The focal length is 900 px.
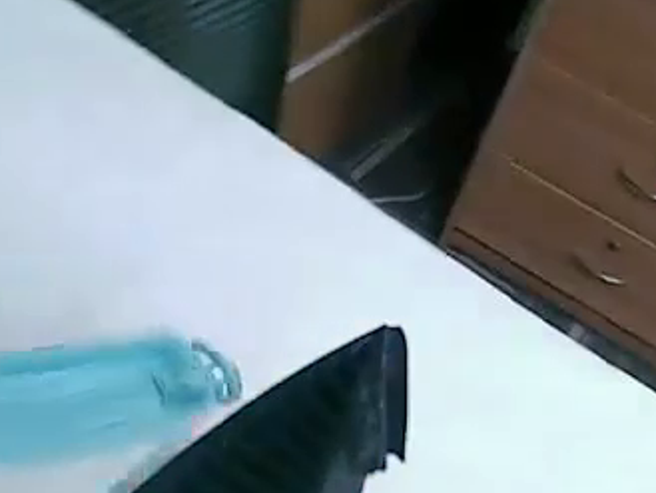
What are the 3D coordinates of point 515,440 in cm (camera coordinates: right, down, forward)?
(9.9, 10.3, 47.1)

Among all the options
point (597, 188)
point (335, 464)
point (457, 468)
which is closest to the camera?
point (335, 464)

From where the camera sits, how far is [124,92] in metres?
0.59

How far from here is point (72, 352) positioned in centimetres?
45.8

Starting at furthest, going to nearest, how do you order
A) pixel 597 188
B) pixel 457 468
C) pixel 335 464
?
pixel 597 188
pixel 457 468
pixel 335 464

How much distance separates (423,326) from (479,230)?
4.225ft

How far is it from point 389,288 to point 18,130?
23.2 centimetres

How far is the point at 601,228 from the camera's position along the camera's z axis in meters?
1.59

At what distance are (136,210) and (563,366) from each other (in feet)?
0.84

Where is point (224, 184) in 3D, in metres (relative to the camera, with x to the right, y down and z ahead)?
(-0.061, -0.037, 0.551)

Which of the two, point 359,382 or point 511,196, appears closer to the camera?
point 359,382

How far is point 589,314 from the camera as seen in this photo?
67.99 inches

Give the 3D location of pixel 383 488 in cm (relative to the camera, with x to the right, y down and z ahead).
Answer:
(2.7, 11.7, 44.2)

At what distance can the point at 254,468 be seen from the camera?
0.346 ft

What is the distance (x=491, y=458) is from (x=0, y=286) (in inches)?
10.28

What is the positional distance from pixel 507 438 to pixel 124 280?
0.22m

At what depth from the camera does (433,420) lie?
470 mm

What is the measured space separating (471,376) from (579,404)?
0.06 m

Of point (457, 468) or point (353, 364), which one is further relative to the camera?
point (457, 468)

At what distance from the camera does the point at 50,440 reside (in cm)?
43.2

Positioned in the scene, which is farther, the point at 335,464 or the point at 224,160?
the point at 224,160

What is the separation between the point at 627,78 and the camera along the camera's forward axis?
4.558 ft

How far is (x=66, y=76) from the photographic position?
58.7 centimetres
